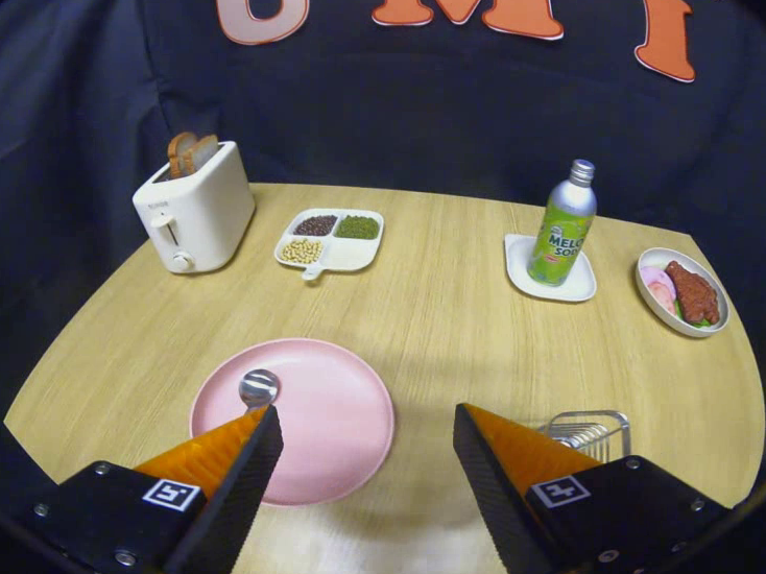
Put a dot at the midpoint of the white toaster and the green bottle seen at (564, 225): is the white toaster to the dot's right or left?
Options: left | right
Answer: left
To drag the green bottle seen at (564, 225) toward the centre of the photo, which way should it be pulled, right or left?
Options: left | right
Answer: left
